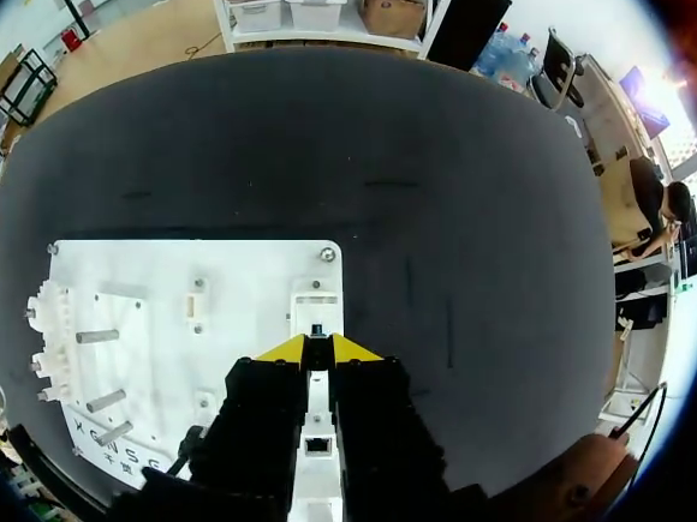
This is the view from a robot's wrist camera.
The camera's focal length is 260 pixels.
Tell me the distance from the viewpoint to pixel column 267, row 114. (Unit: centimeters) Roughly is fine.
18
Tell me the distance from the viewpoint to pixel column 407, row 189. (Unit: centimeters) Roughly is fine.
19
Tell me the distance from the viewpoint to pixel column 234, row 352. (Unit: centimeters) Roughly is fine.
15
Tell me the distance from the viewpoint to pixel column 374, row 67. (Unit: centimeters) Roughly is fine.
21
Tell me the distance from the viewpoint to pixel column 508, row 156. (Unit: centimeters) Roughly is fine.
21
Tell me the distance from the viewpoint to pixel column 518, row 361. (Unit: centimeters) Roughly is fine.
18
